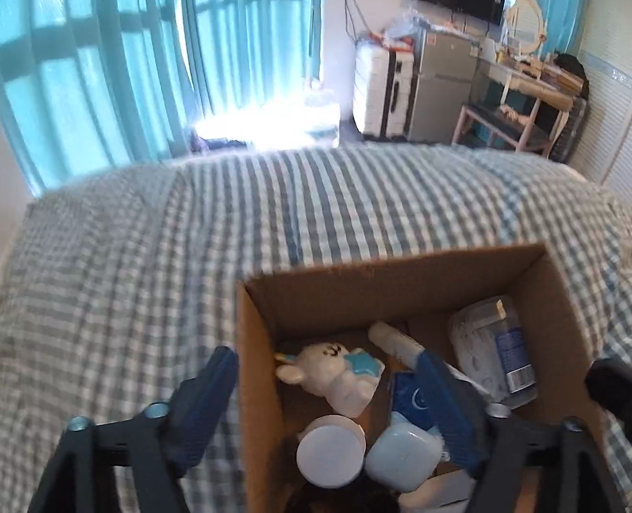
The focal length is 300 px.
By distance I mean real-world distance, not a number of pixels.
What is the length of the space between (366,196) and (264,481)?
0.30 metres

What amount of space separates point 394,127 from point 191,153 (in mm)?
1278

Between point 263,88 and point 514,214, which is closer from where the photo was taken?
point 514,214

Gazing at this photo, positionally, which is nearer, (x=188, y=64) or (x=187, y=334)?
(x=187, y=334)

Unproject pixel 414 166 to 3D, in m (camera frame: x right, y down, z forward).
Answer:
(0.133, -0.124, 0.374)

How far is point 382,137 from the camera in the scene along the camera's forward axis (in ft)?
5.81

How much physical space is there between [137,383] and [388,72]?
1.79 m

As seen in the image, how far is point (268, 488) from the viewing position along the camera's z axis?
122 millimetres

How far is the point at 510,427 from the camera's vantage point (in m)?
0.06

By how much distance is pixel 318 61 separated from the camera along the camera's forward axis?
1.75 metres

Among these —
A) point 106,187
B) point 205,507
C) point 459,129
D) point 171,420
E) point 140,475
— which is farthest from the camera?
point 459,129

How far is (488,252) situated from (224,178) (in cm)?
33.7

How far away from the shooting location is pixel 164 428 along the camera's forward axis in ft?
0.20

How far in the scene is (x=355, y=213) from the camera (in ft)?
1.05

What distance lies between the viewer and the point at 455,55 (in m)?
1.35

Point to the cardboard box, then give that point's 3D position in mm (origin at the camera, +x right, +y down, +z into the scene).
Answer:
(386, 276), at (43, 12, 176)

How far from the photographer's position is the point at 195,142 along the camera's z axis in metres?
1.69

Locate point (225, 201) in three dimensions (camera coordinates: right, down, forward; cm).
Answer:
(-11.3, -6.9, 35.3)
